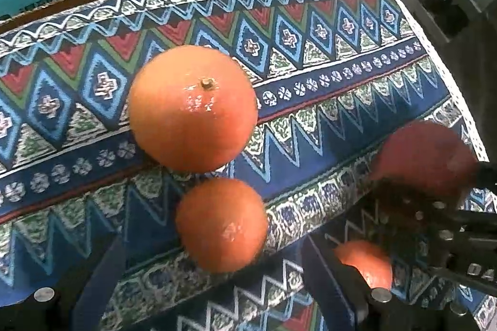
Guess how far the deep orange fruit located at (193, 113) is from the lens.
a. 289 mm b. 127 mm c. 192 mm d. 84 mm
b

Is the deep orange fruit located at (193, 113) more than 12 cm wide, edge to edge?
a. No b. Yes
a

